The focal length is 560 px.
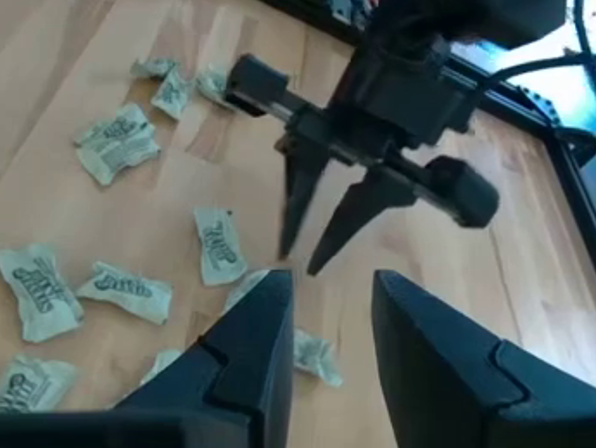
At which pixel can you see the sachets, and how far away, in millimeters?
(123, 294), 309 millimeters

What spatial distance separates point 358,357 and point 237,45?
32.2 cm

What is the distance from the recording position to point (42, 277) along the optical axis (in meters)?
0.297

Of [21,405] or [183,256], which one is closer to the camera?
[21,405]

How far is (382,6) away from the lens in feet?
1.121

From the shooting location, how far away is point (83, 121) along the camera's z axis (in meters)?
0.386

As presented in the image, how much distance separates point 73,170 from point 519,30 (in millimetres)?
273

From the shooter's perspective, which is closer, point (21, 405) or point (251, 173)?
point (21, 405)

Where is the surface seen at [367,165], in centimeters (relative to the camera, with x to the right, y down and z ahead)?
(4.2, -3.6, 34.5)

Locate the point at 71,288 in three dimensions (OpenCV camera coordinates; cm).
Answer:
(-12.4, 3.5, 30.8)

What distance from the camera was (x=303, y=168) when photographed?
0.337 m

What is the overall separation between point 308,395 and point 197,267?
10.3 centimetres

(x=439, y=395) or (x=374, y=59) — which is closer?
(x=439, y=395)

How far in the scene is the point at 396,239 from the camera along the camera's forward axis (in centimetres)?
46.8

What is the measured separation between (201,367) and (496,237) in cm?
51.4

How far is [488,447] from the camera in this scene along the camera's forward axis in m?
0.061

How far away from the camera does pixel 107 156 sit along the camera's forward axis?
37.1 cm

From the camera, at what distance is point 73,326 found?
28.8 centimetres
